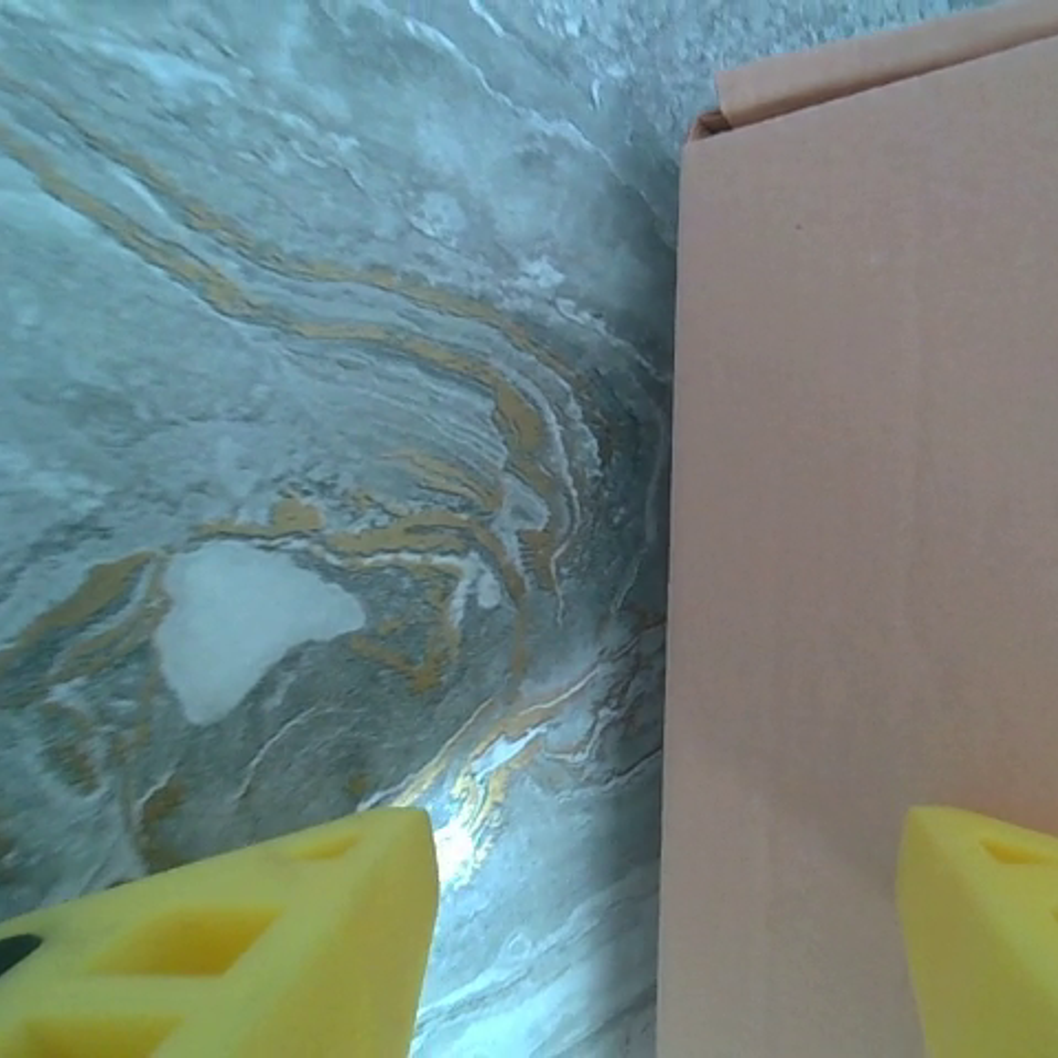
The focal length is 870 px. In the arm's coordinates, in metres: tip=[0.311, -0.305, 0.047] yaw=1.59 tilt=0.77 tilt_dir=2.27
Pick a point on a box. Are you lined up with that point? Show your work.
Box: pixel (1012, 463)
Where the gripper would land, going straight down: (529, 789)
Error right in the picture: about 0.018 m
Error up in the picture: about 0.041 m
Picture right, in the arm's axes = (cos(yaw), sin(yaw)) = (cos(1.59), sin(1.59)) = (-0.019, 1.000)
Picture up, in the arm's axes = (-sin(yaw), cos(yaw)) = (-1.000, -0.019)
Move = error right * picture right + error up * picture up = 0.018 * (-0.019, 1.000) + 0.041 * (-1.000, -0.019) = (-0.041, 0.017) m
Target = tip + move = (0.311, -0.305) + (-0.041, 0.017) = (0.270, -0.288) m
Distance to move = sqrt((-0.041)^2 + 0.017^2) = 0.044 m
Lined up (within 0.02 m)? 0.044 >= 0.02, so no
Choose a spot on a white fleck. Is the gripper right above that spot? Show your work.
White fleck: pixel (250, 605)
Where the gripper would land, going straight down: (529, 789)
Error right in the picture: about -0.035 m
Error up in the picture: about 0.027 m
Picture right, in the arm's axes = (cos(yaw), sin(yaw)) = (cos(1.59), sin(1.59)) = (-0.019, 1.000)
Picture up, in the arm's axes = (-sin(yaw), cos(yaw)) = (-1.000, -0.019)
Move = error right * picture right + error up * picture up = -0.035 * (-0.019, 1.000) + 0.027 * (-1.000, -0.019) = (-0.026, -0.036) m
Target = tip + move = (0.311, -0.305) + (-0.026, -0.036) = (0.285, -0.341) m
Distance to move = sqrt((-0.026)^2 + (-0.036)^2) = 0.044 m
Lined up (within 0.02 m)? 0.044 >= 0.02, so no
